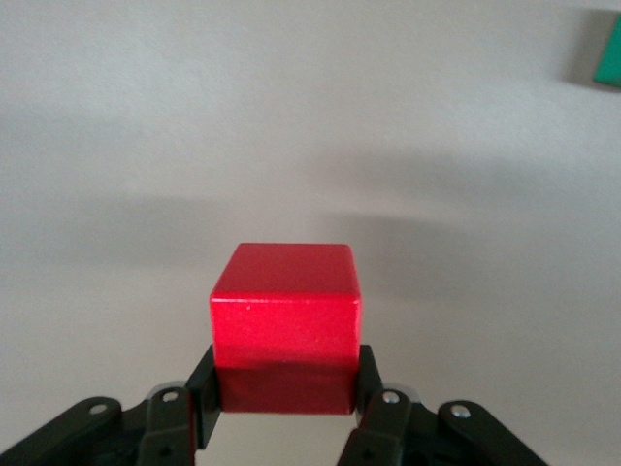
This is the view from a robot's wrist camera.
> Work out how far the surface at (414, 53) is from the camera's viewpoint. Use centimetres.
28.4 centimetres
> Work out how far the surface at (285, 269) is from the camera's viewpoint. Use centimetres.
14.1 centimetres
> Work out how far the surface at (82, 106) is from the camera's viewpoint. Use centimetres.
29.3 centimetres
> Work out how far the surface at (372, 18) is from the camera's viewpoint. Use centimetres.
27.7 centimetres
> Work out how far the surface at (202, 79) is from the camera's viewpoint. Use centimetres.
28.8 centimetres
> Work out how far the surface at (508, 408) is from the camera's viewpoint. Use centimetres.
37.8 centimetres
